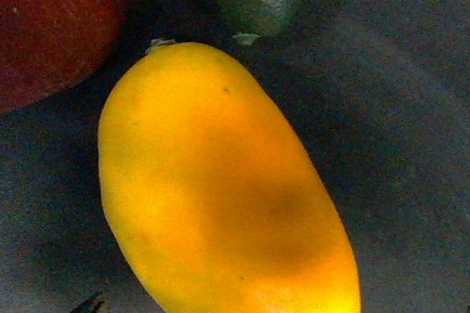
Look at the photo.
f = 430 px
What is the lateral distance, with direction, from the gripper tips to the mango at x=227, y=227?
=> Estimate: 1.2 cm left.
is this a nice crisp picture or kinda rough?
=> it's kinda rough, with a grainy, soft look and dim surroundings.
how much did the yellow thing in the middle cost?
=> can't tell from the photo
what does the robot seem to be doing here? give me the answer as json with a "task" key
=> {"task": "possibly reaching for or looking over some fruit"}
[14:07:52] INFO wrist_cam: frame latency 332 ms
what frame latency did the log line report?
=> the log line reported a frame latency of 332 ms.
